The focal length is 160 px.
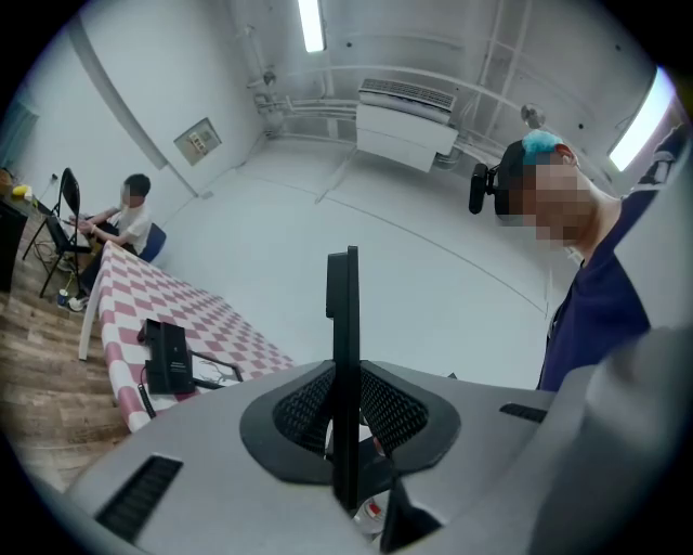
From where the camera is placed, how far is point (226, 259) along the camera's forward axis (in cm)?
138.9

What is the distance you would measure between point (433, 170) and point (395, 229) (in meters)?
1.125

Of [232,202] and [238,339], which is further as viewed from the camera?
[232,202]

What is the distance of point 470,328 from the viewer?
1014 millimetres

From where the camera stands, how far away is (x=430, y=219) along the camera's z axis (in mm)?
1372

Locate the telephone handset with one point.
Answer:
(158, 357)

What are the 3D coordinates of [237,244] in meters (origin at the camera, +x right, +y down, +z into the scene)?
(-1.077, -0.340, 1.441)

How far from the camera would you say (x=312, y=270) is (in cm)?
127.2

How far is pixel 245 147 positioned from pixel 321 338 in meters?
2.977

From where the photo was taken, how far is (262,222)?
1.509 m

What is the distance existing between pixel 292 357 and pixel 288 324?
0.234 metres

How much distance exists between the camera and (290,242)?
1.387 meters

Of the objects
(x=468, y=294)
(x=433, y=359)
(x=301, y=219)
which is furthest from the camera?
(x=301, y=219)

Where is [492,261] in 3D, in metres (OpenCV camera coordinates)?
(1.315, -0.151, 1.179)

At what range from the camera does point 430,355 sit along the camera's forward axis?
3.240 ft

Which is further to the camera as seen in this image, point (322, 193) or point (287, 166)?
point (287, 166)

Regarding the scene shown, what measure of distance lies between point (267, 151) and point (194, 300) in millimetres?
2582

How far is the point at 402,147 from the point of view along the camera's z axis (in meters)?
1.323
